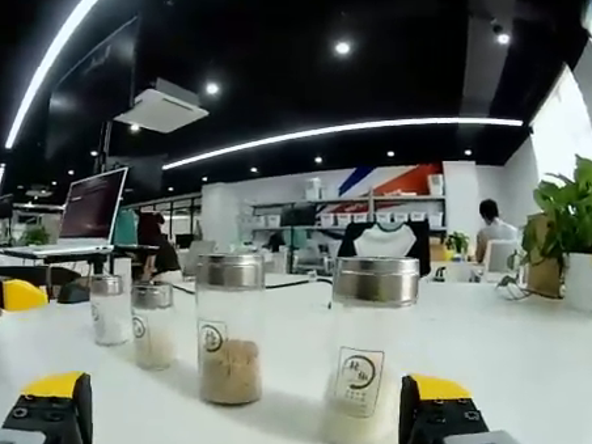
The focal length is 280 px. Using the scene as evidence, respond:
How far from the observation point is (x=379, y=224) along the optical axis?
129.7 centimetres

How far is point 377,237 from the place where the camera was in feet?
4.105

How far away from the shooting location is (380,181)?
5261mm

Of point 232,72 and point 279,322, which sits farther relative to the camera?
point 232,72

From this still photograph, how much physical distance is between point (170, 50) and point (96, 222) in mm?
2701

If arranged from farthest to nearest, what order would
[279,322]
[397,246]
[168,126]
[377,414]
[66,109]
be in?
1. [168,126]
2. [397,246]
3. [66,109]
4. [279,322]
5. [377,414]

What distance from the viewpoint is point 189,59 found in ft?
8.702

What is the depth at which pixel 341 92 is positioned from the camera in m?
3.539

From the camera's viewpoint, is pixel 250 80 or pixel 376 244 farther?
pixel 250 80

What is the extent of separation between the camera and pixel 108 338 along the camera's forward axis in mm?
256

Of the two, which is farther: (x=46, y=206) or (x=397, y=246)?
(x=46, y=206)

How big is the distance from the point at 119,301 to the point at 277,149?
5499 mm

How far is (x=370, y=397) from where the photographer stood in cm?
13.2

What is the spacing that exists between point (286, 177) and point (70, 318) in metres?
5.647

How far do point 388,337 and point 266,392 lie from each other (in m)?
0.134

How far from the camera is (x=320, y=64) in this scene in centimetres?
294.7

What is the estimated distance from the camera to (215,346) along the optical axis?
178mm

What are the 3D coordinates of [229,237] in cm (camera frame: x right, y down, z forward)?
(-136.3, 31.8, 560.0)

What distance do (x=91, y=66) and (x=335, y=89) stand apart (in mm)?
3341

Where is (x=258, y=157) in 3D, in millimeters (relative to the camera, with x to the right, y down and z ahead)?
(-760, -1376, 5758)

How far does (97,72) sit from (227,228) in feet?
16.756

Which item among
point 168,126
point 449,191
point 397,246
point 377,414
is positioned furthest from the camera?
point 449,191

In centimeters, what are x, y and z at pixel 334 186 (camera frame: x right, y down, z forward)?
(80.8, -73.5, 567.9)
